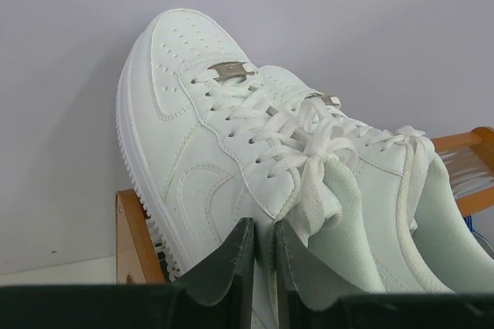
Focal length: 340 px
If a flashlight at the white sneaker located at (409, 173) were aimed straight at the small metal tag located at (227, 70), which way across the photo would its beam point, left or right?
Answer:
Left.
From the wrist camera's view, if the gripper slides left, is it moving toward or away from the white sneaker?
Answer:
Away from.
